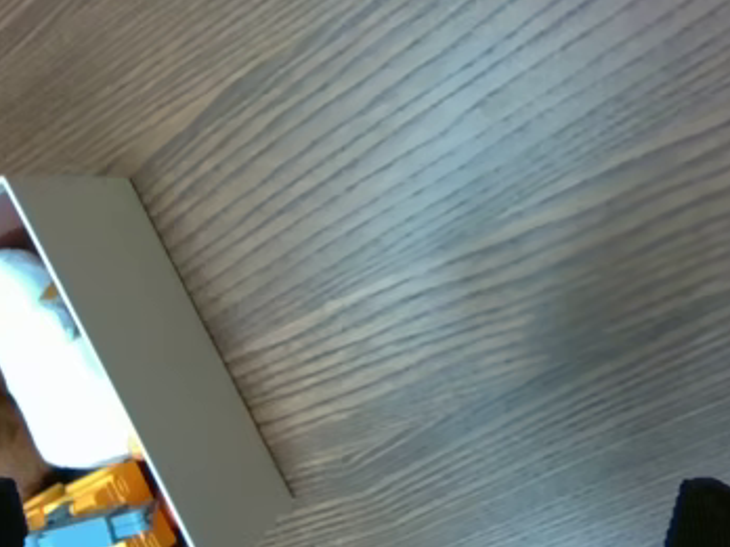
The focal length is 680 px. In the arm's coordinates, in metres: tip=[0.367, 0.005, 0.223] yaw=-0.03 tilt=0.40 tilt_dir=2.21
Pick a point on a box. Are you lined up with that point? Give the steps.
Box: pixel (63, 214)
Spot straight below the gripper: (464, 286)
Offset right in the image ≈ -0.169 m
Offset up in the image ≈ 0.032 m
Image right, in the arm's axes = (cos(yaw), sin(yaw)) = (cos(-0.03), sin(-0.03)) = (1.000, -0.030)
Image up, in the arm's axes = (-sin(yaw), cos(yaw)) = (0.030, 1.000)
Move = offset right · image right + offset up · image up = -0.169 · (1.000, -0.030) + 0.032 · (0.030, 1.000) = (-0.168, 0.037) m
Goal = tip + move = (0.367, 0.005) + (-0.168, 0.037) = (0.199, 0.042) m
Distance to move = √((-0.168)² + 0.037²) = 0.172 m
Lined up (within 0.02 m)? 0.172 ≥ 0.02, so no
